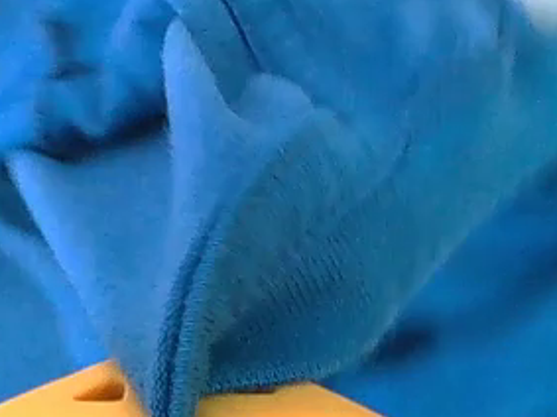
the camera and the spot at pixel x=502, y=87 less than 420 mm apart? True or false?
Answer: true
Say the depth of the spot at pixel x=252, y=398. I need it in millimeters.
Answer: 82 mm
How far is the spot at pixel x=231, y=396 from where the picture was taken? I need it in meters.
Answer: 0.08 m
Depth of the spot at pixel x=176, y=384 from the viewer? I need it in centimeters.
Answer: 8 cm
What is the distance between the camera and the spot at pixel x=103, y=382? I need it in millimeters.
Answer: 83 mm
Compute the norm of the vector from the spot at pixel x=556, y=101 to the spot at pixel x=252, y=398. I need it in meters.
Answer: 0.15 m
